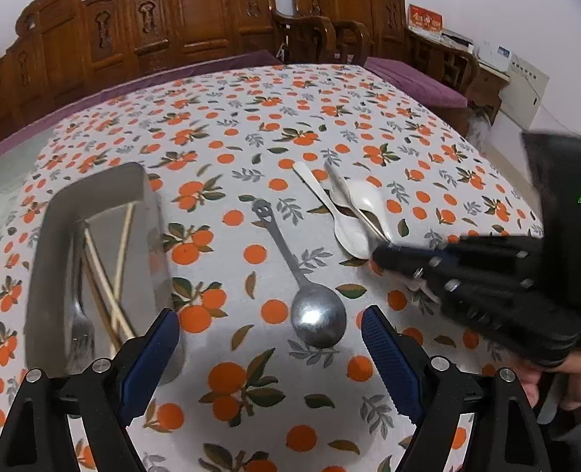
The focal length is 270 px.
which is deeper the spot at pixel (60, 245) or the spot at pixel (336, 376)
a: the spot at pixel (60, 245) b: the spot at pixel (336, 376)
a: the spot at pixel (60, 245)
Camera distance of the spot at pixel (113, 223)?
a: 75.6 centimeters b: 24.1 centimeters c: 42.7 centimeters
b: 24.1 centimeters
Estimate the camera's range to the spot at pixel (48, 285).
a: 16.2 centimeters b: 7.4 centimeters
a: 16.2 centimeters
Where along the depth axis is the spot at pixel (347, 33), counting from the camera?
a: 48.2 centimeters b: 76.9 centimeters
b: 76.9 centimeters
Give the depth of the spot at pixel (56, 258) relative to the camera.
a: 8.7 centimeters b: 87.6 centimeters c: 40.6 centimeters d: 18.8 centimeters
d: 18.8 centimeters
